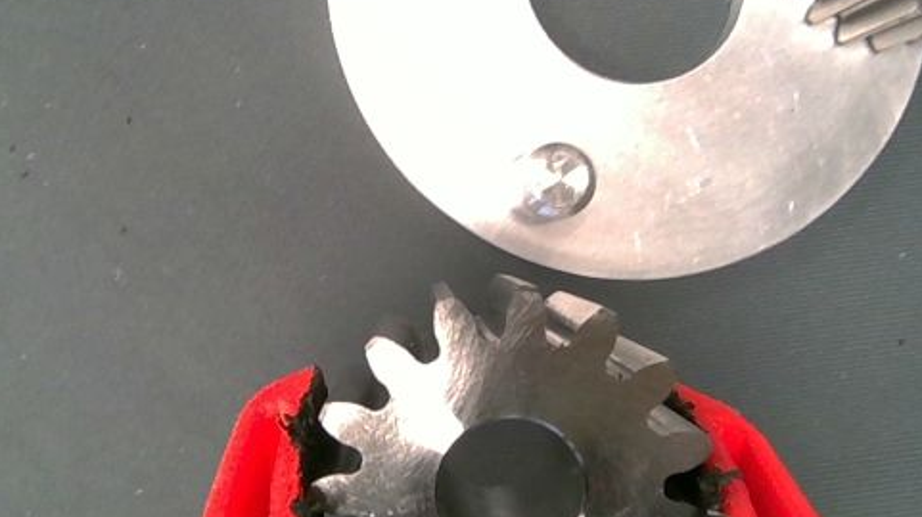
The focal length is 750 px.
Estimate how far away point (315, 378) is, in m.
0.086
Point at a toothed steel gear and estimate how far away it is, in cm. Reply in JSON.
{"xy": [510, 494], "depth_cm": 7.6}
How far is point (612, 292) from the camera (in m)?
0.166
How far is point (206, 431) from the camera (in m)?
0.164
